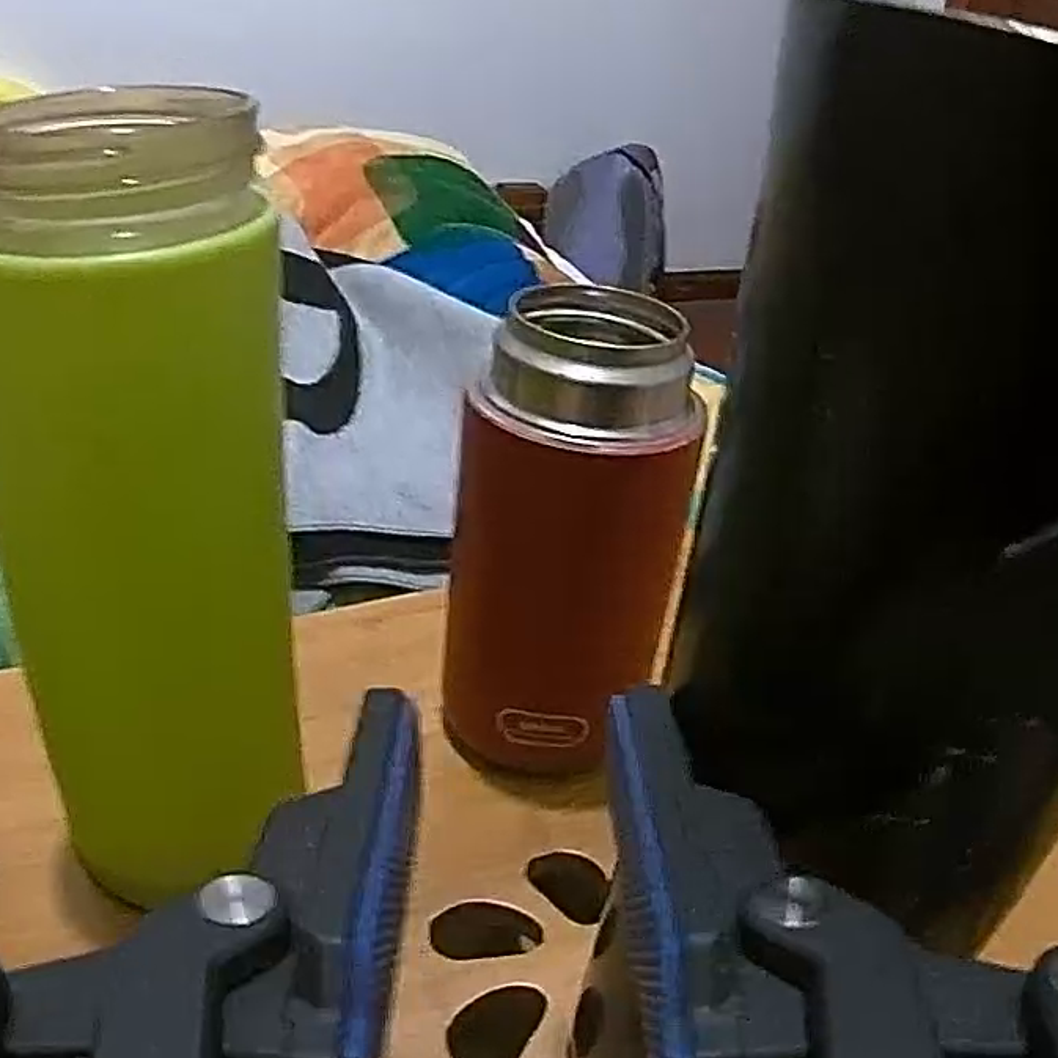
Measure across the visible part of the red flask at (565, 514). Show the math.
Real size ≈ 13.7 cm
Endpoints: (513, 775), (612, 288)
Size in pixels = √((612 - 513)² + (775 - 288)²) = 497 px
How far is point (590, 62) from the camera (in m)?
1.89
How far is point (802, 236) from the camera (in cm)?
8.4
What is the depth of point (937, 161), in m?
0.07
